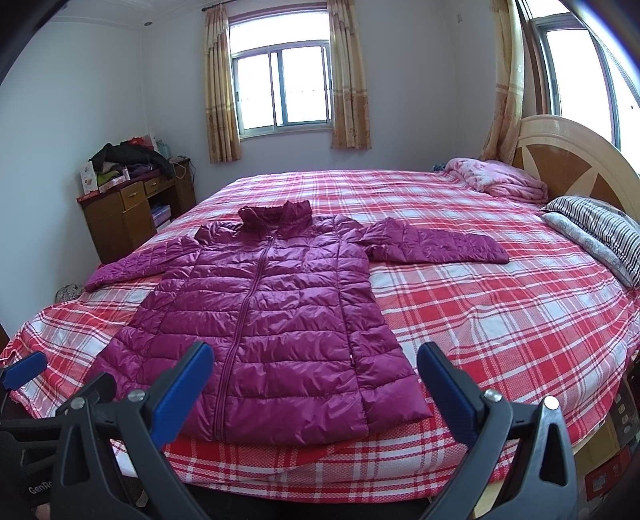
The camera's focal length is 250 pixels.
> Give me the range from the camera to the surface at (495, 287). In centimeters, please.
25.1 cm.
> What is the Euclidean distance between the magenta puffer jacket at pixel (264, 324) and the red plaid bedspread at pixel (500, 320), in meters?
0.266 m.
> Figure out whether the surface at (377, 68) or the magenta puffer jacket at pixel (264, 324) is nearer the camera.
The magenta puffer jacket at pixel (264, 324).
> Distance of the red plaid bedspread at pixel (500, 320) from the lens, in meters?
0.206 m.
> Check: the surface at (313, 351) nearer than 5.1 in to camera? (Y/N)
N.
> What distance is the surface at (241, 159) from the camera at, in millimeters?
2211 mm.
